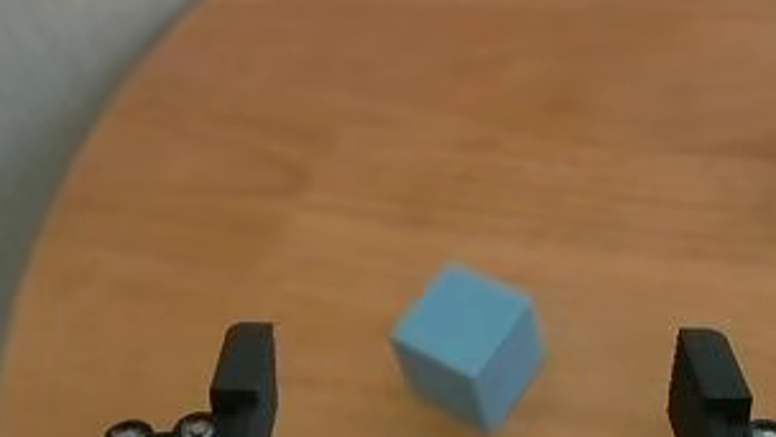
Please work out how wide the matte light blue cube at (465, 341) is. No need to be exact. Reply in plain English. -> I'd estimate 0.04 m.
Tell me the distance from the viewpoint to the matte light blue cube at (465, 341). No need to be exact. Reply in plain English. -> Looks like 0.28 m.
